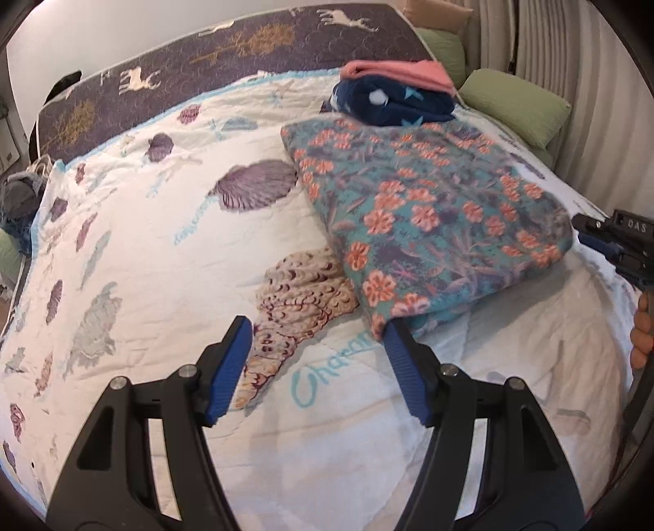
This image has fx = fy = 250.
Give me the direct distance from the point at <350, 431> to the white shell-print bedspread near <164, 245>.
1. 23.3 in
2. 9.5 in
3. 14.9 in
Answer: 2
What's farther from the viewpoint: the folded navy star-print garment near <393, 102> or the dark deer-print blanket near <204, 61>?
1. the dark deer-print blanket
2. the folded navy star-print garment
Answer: 1
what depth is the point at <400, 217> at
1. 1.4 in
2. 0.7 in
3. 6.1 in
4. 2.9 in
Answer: 3
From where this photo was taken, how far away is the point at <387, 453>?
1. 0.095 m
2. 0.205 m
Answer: 1
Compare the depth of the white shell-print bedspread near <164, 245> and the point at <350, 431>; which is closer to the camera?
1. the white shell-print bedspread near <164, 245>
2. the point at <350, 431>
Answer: 2
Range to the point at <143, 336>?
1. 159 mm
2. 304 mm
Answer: 1
